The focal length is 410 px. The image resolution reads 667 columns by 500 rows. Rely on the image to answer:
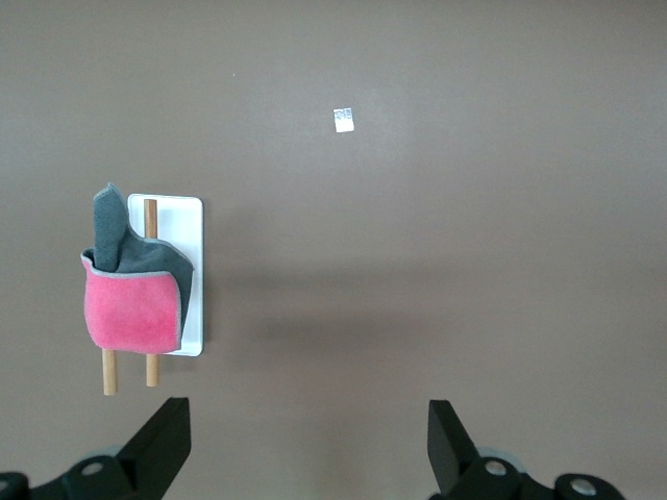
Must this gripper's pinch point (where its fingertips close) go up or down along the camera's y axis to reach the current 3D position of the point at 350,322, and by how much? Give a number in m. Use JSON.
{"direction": "down", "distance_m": 0.038}

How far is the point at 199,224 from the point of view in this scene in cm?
57.1

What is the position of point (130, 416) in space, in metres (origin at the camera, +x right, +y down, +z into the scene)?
(-0.324, 0.254, 0.629)

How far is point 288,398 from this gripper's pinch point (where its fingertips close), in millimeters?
489

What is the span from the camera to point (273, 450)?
63.7 cm

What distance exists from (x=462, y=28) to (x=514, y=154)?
0.18m

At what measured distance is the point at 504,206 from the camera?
568mm

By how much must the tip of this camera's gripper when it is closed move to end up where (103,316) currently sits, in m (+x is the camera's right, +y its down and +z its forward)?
(-0.254, 0.008, 0.290)

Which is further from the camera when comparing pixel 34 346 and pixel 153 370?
pixel 34 346

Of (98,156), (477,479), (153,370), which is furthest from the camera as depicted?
(98,156)

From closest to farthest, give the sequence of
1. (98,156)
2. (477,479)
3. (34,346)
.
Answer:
(477,479)
(98,156)
(34,346)

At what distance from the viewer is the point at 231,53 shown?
537 millimetres

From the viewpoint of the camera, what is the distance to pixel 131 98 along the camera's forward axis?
0.55 meters

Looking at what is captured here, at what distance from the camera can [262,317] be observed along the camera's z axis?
1.965 ft

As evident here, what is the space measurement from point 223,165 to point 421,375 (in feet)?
1.39

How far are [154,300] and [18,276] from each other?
28.5cm

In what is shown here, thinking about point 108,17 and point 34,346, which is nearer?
point 108,17

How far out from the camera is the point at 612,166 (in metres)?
0.56

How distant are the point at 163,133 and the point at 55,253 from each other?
24.0 centimetres

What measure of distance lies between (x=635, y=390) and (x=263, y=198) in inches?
24.88

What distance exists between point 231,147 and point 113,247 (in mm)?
205

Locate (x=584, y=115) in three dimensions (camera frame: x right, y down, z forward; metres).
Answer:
(0.337, -0.190, 0.546)

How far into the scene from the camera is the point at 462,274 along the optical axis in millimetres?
585

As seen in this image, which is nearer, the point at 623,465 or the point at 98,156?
the point at 98,156

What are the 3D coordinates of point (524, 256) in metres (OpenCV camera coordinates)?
(0.271, 0.003, 0.580)

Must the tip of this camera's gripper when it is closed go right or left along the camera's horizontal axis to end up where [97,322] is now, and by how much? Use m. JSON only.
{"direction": "left", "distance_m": 0.262}

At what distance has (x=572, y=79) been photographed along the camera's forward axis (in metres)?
0.54
